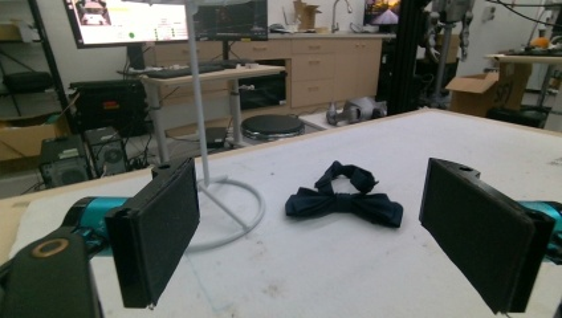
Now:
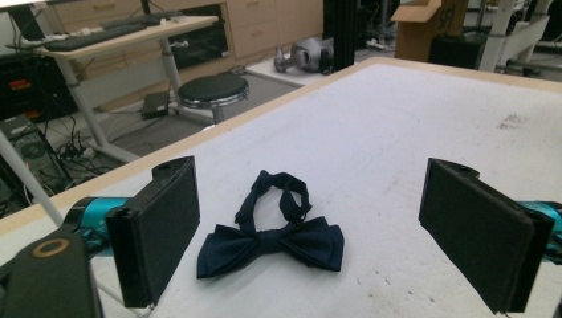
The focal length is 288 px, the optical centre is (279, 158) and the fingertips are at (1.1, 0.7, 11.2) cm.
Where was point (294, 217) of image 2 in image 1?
[364, 188]
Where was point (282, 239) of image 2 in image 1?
[354, 199]
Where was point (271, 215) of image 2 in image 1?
[343, 189]
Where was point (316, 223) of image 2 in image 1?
[380, 196]
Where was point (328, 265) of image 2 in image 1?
[390, 220]
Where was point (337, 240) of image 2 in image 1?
[398, 207]
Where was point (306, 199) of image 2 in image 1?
[372, 179]
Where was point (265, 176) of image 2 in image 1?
[337, 166]
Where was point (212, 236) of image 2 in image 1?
[297, 193]
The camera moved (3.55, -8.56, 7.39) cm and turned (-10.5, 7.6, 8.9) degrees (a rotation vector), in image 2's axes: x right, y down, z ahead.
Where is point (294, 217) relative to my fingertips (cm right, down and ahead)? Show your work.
Same point in image 1: (364, 188)
Lens distortion: small
Without the rotation = (364, 188) rotated by (10.5, -7.6, -8.9) degrees = (323, 125)
Shift in y = 125 - 217 = -92 px
Pixels from centre = 125 - 158 = -33 px
Depth = (focal length * move down - pixels from centre * move ahead) / shift = (288 * (-8.56) - (-33) * 7.39) / (-92) = (-2465.28 - (-243.87)) / (-92) = -2221.41 / (-92) = 24.1 cm
Right of the camera = (x - centre x) * depth / focal length = (294 - 279) * 24.1 / 288 = 1.3 cm
Down from the camera = (y - centre y) * depth / focal length = (217 - 158) * 24.1 / 288 = 4.9 cm
Offset = (right, down, depth) - fingertips = (1.3, 4.9, 24.1) - (1.1, 0.7, 11.2) = (0.2, 4.2, 12.9) cm
Would closing now pinch that exact spot? no
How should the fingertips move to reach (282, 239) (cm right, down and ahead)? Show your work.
Same point in image 1: (354, 199)
Lens distortion: small
Without the rotation = (354, 199) rotated by (10.5, -7.6, -8.9) degrees = (315, 137)
Shift in y = 137 - 239 = -102 px
Pixels from centre = 137 - 158 = -21 px
Depth = (focal length * move down - pixels from centre * move ahead) / shift = (288 * (-8.56) - (-21) * 7.39) / (-102) = (-2465.28 - (-155.19)) / (-102) = -2310.09 / (-102) = 22.6 cm
Right of the camera = (x - centre x) * depth / focal length = (282 - 279) * 22.6 / 288 = 0.2 cm
Down from the camera = (y - centre y) * depth / focal length = (239 - 158) * 22.6 / 288 = 6.4 cm
Offset = (right, down, depth) - fingertips = (0.2, 6.4, 22.6) - (1.1, 0.7, 11.2) = (-0.9, 5.7, 11.4) cm
Would closing now pinch that exact spot? no
